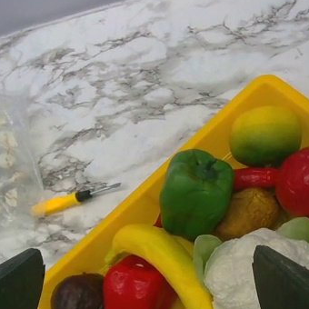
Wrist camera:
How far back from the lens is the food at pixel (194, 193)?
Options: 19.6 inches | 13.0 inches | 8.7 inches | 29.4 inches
13.0 inches
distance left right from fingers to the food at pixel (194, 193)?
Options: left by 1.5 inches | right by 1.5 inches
right by 1.5 inches
